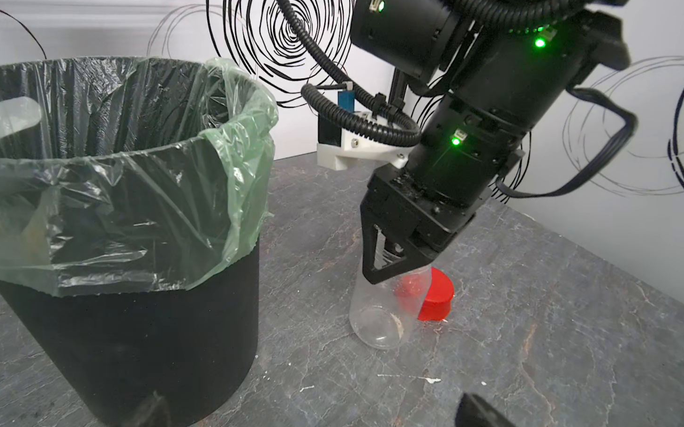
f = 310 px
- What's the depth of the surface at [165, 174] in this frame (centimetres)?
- 13.6 cm.
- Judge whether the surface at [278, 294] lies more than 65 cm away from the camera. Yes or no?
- No.
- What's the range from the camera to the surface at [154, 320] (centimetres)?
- 18.5 cm.
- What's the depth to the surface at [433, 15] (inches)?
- 7.1 in.
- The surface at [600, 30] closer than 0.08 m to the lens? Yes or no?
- No.
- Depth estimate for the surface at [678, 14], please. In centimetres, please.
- 49.2 cm.
